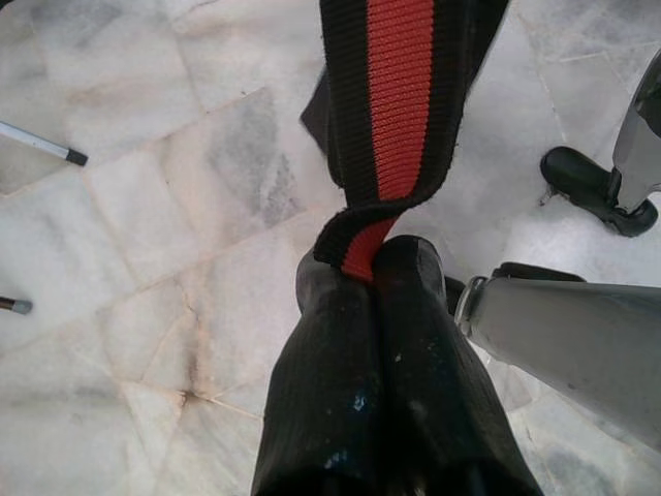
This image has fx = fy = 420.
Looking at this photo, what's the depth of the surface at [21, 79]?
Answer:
Roughly 858 mm from the viewpoint.
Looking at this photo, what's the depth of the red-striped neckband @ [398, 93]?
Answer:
Roughly 67 mm from the viewpoint.
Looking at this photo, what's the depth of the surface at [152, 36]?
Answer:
Roughly 819 mm from the viewpoint.
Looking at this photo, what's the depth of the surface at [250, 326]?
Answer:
Roughly 765 mm from the viewpoint.
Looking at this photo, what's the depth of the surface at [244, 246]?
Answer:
Roughly 772 mm from the viewpoint.
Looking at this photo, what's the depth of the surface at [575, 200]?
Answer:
Roughly 675 mm from the viewpoint.
